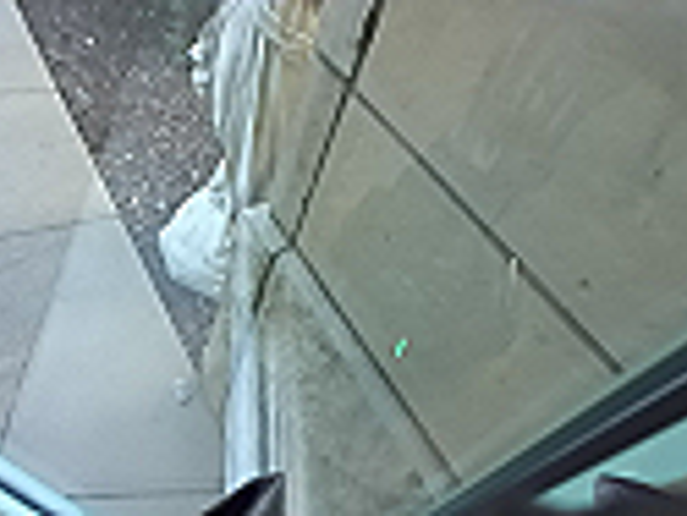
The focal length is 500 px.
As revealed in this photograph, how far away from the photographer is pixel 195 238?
1391 millimetres

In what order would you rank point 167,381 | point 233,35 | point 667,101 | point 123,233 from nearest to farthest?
point 667,101
point 233,35
point 167,381
point 123,233

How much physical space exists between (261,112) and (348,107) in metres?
0.505

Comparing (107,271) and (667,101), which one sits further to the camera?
(107,271)

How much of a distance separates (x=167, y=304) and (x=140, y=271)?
5.27 inches

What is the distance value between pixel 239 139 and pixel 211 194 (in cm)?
30.3

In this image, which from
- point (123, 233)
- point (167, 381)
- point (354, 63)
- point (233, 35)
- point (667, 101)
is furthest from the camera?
point (123, 233)

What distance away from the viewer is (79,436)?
109.5 centimetres

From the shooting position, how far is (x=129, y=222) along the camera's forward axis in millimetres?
1516

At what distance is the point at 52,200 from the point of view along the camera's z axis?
147.4cm

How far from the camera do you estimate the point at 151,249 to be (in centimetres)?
148.4

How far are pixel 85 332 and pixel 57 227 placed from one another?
34.5 cm

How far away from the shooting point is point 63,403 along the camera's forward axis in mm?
1120

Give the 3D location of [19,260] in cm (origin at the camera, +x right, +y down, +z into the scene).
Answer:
(-83.9, 0.7, 133.7)

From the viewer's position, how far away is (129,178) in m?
1.609

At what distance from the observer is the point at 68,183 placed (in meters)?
1.527

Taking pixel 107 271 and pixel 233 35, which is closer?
pixel 233 35

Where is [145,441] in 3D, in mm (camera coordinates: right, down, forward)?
(-433, 406, 1117)

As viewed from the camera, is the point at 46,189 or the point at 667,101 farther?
the point at 46,189

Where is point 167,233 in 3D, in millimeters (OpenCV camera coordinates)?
(-509, -72, 1473)

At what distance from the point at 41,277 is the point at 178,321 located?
1.178 ft

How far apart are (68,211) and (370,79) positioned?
1264 millimetres

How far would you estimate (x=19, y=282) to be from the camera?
1.303 metres
